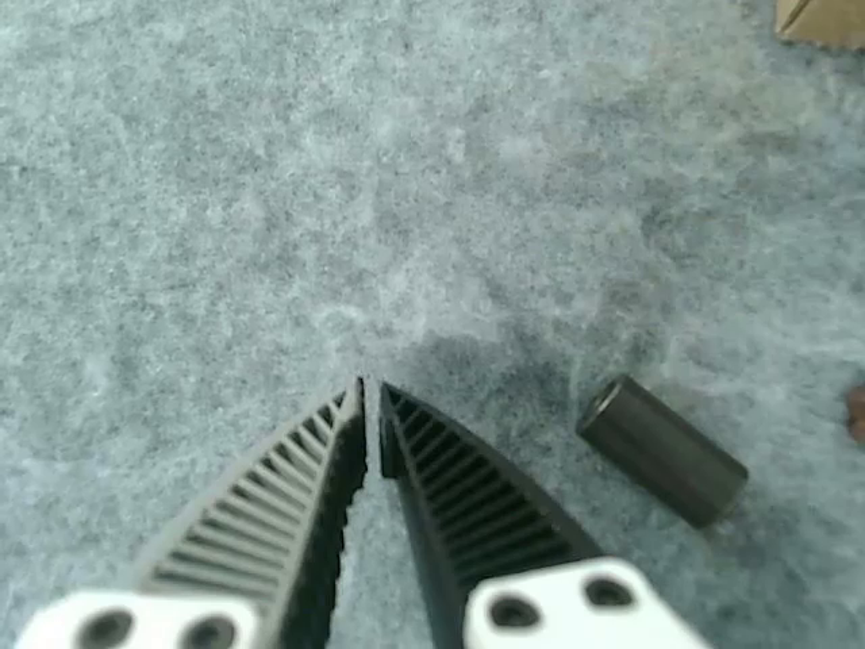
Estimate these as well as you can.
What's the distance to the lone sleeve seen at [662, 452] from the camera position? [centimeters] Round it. 13 cm.
